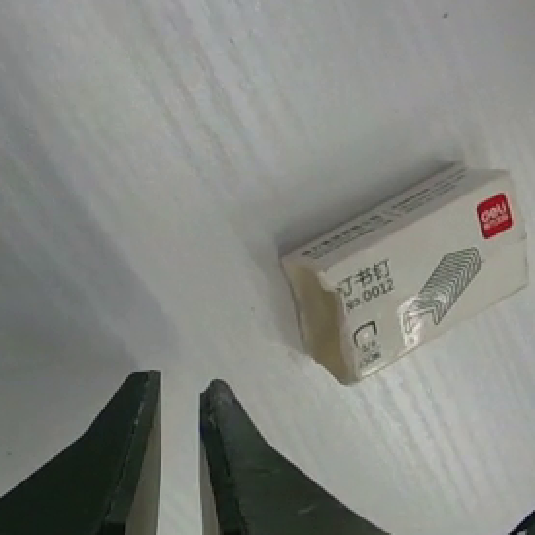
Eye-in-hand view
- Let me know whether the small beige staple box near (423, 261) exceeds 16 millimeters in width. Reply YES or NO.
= YES
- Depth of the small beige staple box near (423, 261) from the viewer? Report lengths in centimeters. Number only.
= 16.4
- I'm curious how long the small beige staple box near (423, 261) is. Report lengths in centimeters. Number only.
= 5.5
